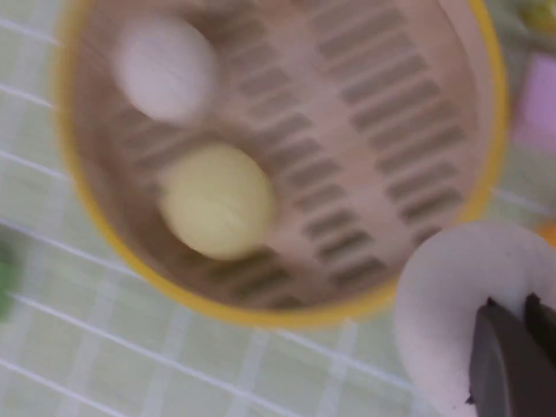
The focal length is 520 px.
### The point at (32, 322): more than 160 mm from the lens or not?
yes

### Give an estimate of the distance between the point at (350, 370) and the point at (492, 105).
165 mm

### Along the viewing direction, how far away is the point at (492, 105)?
238 mm

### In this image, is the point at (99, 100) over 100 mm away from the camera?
yes

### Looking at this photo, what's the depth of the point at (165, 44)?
258 mm

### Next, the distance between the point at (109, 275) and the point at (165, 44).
144 mm

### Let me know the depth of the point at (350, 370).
302 mm

